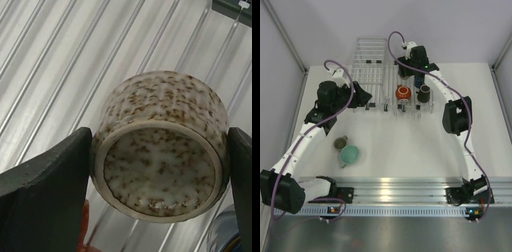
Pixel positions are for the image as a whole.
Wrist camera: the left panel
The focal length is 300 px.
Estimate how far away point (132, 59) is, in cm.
26.1
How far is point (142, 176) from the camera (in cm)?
14.0
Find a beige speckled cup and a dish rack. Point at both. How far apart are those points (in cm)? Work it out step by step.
Beige speckled cup: pixel (161, 151), depth ≈ 13.6 cm
Dish rack: pixel (16, 37), depth ≈ 27.0 cm
Offset across the image ≈ 15.5 cm
Depth offset = 27.0 - 13.6 = 13.4 cm
Straight-line distance = √(offset across the image² + depth offset²) = √(15.5² + 13.4²) = 20.5 cm
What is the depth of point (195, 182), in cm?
13.8
